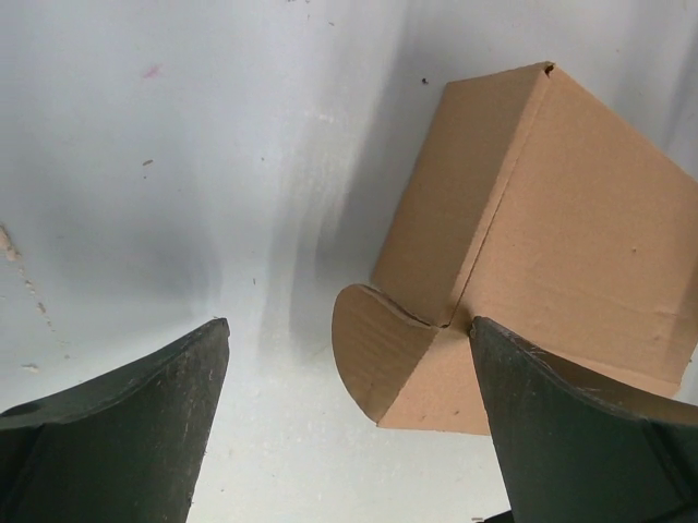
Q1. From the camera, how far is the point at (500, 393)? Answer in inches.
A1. 4.7

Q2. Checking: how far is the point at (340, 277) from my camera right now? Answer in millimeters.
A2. 181

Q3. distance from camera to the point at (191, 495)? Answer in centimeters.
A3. 11.5

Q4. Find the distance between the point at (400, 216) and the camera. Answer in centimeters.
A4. 17.8

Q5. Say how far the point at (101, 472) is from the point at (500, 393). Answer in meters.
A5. 0.097

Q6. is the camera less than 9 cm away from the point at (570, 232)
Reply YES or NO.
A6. NO

